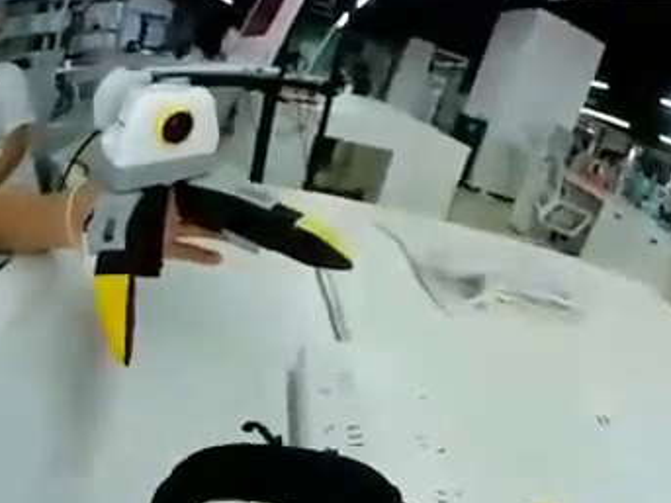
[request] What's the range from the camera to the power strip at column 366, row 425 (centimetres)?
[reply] 21.9 centimetres
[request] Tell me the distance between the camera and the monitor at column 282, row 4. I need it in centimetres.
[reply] 79.2 centimetres
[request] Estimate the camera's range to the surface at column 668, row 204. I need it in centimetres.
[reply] 305.8 centimetres
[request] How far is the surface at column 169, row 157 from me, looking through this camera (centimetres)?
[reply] 25.7 centimetres
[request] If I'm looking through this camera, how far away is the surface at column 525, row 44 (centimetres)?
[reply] 380.8 centimetres
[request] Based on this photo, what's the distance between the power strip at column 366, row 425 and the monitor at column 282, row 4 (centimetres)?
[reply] 87.6 centimetres
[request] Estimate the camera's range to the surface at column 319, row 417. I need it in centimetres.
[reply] 22.6 centimetres
